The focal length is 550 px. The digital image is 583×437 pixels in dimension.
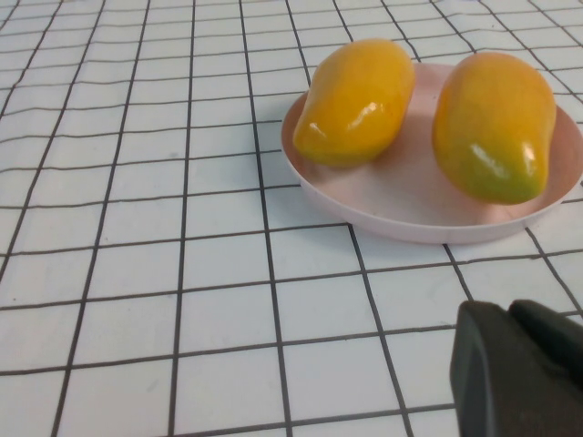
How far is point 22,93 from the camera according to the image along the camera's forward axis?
1.486 feet

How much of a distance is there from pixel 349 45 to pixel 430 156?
0.298ft

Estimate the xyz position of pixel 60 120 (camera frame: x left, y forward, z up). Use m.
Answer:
(0.171, 0.418, 0.079)

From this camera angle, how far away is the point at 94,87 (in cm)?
45.4

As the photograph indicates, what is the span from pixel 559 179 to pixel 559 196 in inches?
0.98

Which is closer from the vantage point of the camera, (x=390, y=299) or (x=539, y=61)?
(x=390, y=299)

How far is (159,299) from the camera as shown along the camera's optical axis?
28.2cm

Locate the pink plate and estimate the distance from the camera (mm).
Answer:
[401, 206], 324 mm

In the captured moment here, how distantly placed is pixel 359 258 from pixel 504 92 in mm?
118

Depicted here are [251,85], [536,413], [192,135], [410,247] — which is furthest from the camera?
[251,85]

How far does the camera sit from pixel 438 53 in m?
0.468

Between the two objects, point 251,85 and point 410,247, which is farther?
point 251,85

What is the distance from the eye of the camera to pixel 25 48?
1.696 ft

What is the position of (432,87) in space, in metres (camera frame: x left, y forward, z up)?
(-0.108, 0.415, 0.104)

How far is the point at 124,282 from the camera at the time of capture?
29.2 cm

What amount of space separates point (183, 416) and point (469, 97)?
8.63 inches

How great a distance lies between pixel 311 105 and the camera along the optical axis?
1.070ft

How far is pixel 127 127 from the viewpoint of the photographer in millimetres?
406
